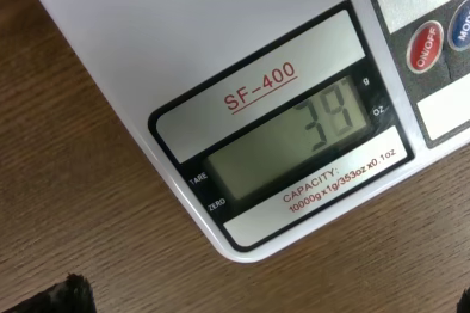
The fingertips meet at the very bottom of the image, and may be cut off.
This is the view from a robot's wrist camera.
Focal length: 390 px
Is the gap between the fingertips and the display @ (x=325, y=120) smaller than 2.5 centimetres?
no
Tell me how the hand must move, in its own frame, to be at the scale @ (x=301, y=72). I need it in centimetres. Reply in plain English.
About 0.6 centimetres to the right, 4.7 centimetres up and 4.4 centimetres forward.
